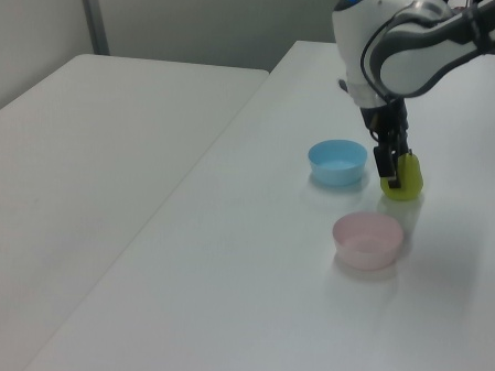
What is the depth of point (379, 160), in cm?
114.4
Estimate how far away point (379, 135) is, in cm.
115.1
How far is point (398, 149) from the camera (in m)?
1.164
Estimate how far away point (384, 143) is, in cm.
114.3
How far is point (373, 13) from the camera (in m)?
1.013
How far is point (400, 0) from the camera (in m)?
1.006
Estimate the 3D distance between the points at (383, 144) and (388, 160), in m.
0.028
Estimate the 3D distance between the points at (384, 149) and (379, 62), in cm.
20.6
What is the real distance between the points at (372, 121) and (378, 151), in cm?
5.2
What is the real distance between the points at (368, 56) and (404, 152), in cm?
26.7
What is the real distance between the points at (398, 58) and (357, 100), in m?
0.186
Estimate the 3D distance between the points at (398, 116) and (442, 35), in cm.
23.3
